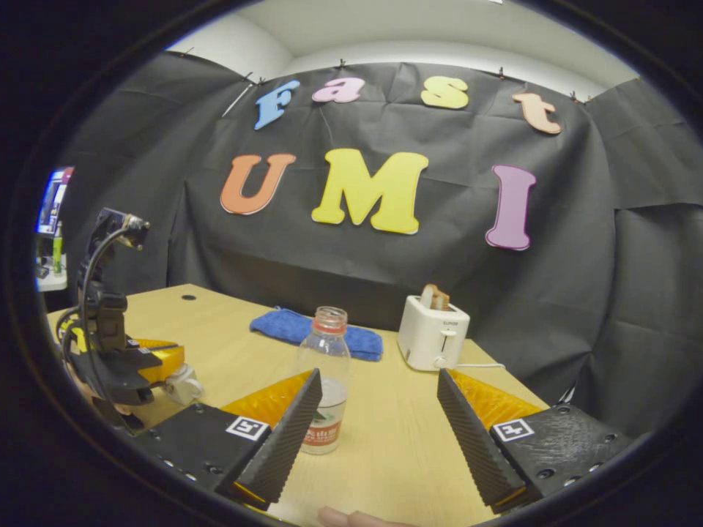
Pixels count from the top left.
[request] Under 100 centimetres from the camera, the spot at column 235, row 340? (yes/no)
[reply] Yes.
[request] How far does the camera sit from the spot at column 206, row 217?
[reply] 91.0 centimetres.
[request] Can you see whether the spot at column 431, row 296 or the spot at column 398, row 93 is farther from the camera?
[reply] The spot at column 398, row 93.
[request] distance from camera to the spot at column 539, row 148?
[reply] 50.7 centimetres.
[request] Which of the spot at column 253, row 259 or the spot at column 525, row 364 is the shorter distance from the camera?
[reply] The spot at column 525, row 364.
